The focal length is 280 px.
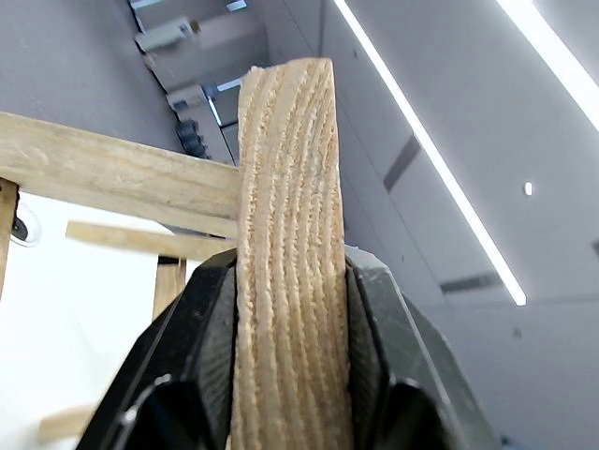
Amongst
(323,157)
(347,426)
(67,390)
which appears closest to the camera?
(347,426)

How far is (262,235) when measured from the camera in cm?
7.5

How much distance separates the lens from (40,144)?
0.099 metres

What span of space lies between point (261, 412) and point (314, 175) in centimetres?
6.1

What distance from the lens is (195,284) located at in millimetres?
67

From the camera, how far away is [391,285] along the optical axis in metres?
0.065

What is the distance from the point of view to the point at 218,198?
3.43 inches

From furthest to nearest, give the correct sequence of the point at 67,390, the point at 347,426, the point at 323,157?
the point at 67,390 → the point at 323,157 → the point at 347,426

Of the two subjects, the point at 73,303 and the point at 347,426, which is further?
the point at 73,303

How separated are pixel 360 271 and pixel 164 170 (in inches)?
2.77

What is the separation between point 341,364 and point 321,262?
0.024 m

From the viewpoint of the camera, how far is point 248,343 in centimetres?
6.6

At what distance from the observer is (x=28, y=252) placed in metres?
0.316

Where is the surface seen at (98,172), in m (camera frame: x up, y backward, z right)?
(0.022, -0.095, -0.067)

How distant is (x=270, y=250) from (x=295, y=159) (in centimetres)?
2.9

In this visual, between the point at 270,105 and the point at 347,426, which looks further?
the point at 270,105

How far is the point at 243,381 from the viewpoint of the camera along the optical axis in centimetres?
6.4

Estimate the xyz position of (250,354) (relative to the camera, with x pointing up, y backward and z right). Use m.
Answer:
(-0.027, -0.065, -0.011)

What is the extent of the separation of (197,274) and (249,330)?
0.019 meters

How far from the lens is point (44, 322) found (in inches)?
11.89

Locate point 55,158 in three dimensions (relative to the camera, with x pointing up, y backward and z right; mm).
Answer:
(28, -97, -83)
